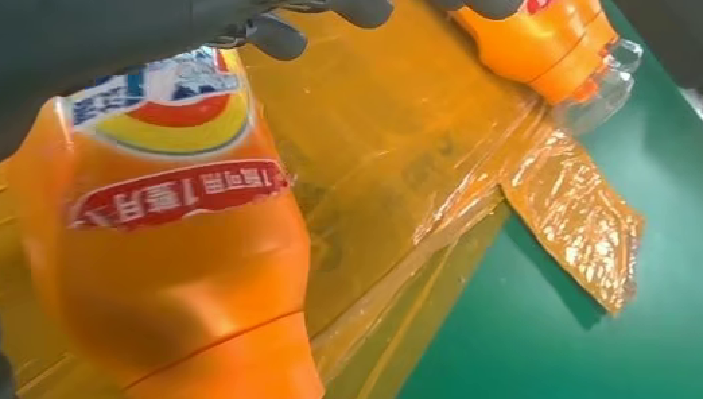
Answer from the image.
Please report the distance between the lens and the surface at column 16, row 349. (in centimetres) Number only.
18.9
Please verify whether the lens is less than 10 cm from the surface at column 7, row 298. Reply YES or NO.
NO.
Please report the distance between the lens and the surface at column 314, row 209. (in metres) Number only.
0.286
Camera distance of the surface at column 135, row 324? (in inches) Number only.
6.4
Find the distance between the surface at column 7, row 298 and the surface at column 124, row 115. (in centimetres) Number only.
7.5
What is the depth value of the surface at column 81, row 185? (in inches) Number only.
6.5
